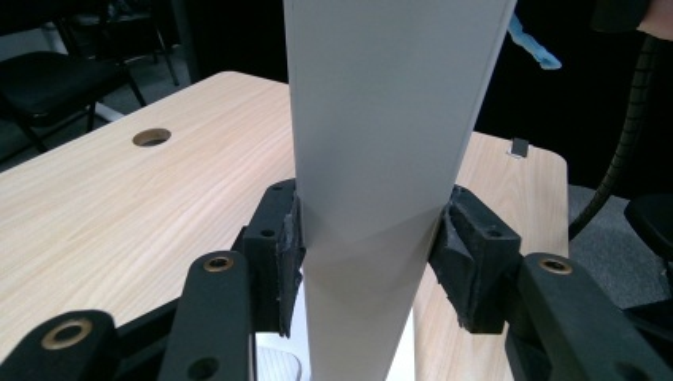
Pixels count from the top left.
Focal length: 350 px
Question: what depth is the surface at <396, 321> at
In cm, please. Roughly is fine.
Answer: About 12cm.

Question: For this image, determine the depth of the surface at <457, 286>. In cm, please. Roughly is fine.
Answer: 8cm from the camera.

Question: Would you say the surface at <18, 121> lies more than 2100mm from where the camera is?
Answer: no

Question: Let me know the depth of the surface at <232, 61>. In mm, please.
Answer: It's about 1484mm away.

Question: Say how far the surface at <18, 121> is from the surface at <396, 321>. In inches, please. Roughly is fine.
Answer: That's roughly 50in.

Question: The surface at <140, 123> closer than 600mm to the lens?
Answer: yes

